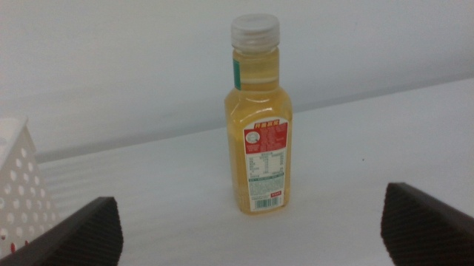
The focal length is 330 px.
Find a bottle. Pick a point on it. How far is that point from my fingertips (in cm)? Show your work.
Where the fingertips would meet: pixel (251, 215), depth: about 11.9 cm
Bottle: pixel (259, 110), depth: about 29.1 cm
Forward = object depth - fingertip depth = 29.1 - 11.9 = 17.2 cm
Right of the fingertips: about 1.3 cm
Down from the fingertips: about -5.0 cm
Distance = sqrt(forward^2 + right^2 + down^2) = sqrt(17.2^2 + 1.3^2 + (-5.0)^2) = 18.0 cm
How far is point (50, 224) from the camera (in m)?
0.327
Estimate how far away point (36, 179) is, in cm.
30.7
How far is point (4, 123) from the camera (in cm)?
29.3
